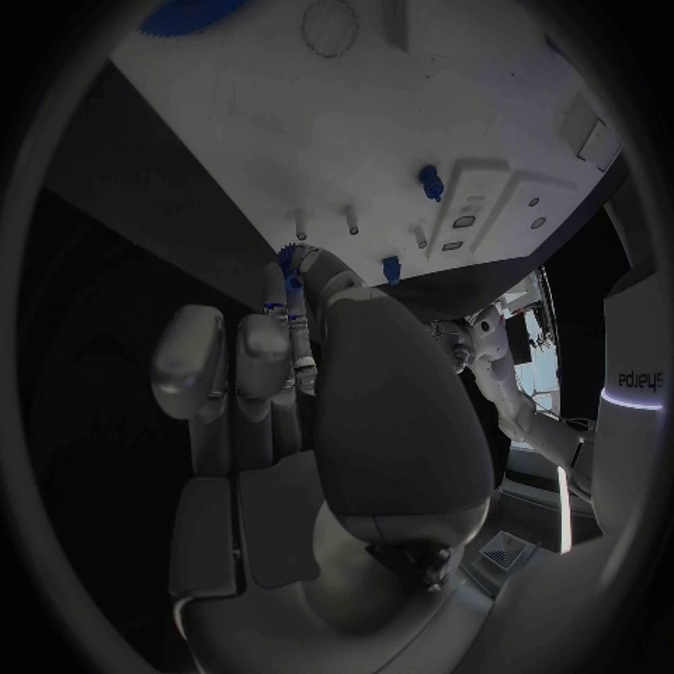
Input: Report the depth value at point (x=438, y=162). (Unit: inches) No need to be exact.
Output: 4
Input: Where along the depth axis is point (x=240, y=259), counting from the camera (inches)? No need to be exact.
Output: 7
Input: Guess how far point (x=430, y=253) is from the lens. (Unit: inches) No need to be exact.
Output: 8
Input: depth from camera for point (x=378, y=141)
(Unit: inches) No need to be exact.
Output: 3
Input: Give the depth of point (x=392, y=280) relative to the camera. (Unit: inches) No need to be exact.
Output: 8
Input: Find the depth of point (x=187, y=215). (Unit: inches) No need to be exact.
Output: 4
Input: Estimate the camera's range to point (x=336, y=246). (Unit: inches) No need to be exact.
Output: 7
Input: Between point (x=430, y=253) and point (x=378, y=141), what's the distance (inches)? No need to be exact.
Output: 5
